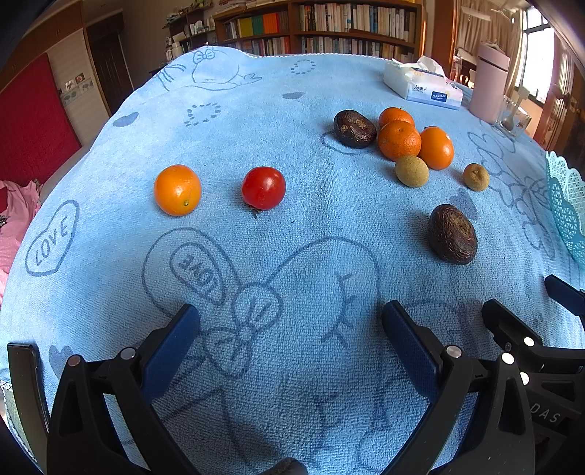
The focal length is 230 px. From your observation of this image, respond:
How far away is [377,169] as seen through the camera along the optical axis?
170 millimetres

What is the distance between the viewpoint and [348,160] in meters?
0.177

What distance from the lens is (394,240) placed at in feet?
0.430

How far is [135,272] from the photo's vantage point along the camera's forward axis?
0.123 metres

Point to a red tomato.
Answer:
(263, 187)

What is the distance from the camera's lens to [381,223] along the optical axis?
139mm

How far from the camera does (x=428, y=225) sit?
124mm

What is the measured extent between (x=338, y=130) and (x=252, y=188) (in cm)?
10.6

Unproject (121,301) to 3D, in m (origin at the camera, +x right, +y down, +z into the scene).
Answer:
(-0.107, 0.038, 0.110)

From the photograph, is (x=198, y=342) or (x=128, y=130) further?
(x=128, y=130)

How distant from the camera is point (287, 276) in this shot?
122 mm

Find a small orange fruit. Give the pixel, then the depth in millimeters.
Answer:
(177, 190), 136 millimeters

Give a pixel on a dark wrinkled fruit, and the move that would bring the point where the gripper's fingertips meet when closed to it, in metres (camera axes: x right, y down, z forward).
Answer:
[452,234], offset (0.096, -0.039, -0.023)

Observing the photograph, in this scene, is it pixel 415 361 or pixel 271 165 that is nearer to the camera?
pixel 415 361

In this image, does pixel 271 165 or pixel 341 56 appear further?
pixel 341 56

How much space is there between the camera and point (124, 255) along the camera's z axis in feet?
0.426

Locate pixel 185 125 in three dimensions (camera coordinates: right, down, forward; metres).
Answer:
(-0.126, -0.139, 0.225)

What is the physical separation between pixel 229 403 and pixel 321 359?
1.91 inches

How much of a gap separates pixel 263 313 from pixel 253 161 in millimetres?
128

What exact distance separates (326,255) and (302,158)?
95 mm
